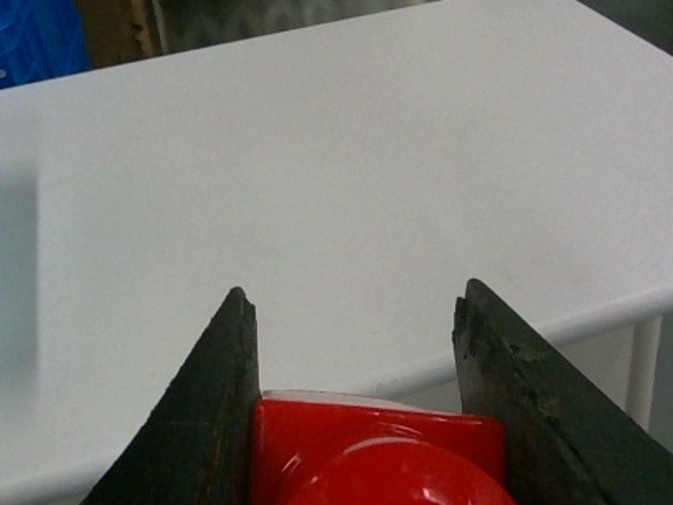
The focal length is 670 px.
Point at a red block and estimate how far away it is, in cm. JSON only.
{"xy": [378, 500], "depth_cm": 6.5}
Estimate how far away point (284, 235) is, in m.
0.514
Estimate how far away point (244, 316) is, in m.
0.094
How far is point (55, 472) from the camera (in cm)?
37.6
